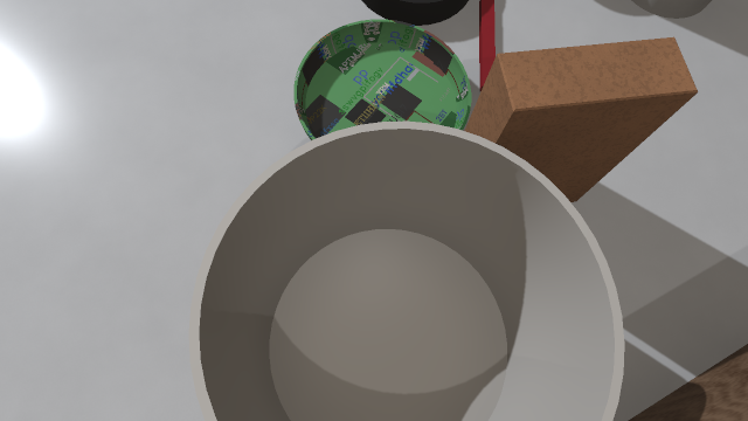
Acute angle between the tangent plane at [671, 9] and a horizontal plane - 88°
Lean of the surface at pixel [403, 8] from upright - 0°
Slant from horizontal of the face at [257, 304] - 81°
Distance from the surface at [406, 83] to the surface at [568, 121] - 16.1 cm
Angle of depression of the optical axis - 69°
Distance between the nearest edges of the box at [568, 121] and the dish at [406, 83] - 0.8 cm
